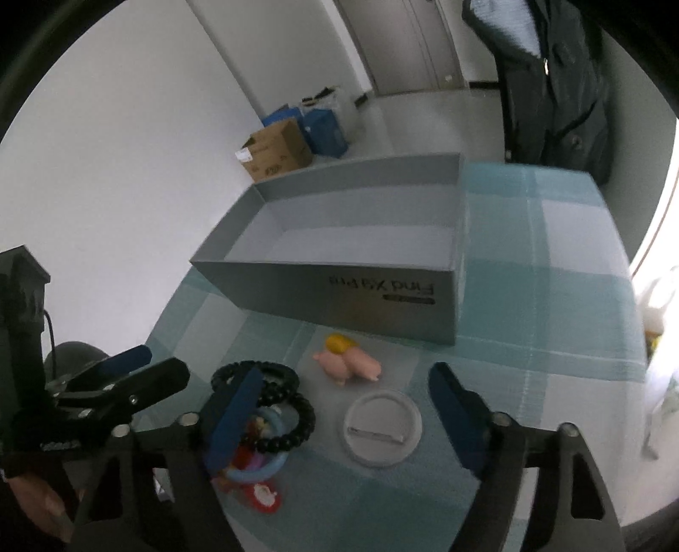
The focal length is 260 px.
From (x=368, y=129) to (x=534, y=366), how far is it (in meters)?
1.715

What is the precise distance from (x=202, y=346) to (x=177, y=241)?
3.028 feet

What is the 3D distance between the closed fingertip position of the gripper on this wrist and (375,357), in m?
0.022

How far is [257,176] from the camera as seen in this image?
1.052 metres

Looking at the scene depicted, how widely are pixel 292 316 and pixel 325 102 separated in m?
1.403

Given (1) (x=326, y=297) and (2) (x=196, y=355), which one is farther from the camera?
(2) (x=196, y=355)

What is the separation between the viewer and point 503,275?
0.469 ft

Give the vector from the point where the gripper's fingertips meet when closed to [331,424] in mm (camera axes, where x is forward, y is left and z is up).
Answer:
(1, 9, -34)

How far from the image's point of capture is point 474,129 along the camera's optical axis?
106.8 cm

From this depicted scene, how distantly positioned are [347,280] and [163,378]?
0.343 feet

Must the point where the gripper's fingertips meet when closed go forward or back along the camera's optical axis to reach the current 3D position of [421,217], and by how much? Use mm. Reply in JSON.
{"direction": "forward", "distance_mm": 52}

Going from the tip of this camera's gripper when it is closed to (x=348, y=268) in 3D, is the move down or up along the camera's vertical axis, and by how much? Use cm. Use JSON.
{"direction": "up", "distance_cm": 4.7}

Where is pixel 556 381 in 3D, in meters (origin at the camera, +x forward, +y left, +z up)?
(0.095, -0.106, -0.044)

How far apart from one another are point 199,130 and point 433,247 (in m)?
1.161

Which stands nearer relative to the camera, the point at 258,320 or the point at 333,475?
the point at 333,475

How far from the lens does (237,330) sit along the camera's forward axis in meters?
0.199

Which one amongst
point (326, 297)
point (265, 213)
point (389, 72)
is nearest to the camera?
point (326, 297)

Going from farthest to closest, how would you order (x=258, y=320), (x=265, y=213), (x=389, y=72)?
1. (x=389, y=72)
2. (x=265, y=213)
3. (x=258, y=320)

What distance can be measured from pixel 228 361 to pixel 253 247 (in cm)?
10.3

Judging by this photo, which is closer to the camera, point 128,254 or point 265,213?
point 265,213

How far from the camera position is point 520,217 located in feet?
0.531

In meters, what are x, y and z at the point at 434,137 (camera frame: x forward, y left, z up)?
(1.124, -0.454, 0.809)

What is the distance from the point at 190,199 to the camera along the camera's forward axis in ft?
2.941

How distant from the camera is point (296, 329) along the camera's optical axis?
178mm

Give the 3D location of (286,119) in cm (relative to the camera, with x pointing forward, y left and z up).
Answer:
(96.5, 27.1, 78.9)

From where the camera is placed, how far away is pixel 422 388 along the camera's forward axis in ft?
0.410

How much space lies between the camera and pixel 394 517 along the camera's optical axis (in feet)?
0.290
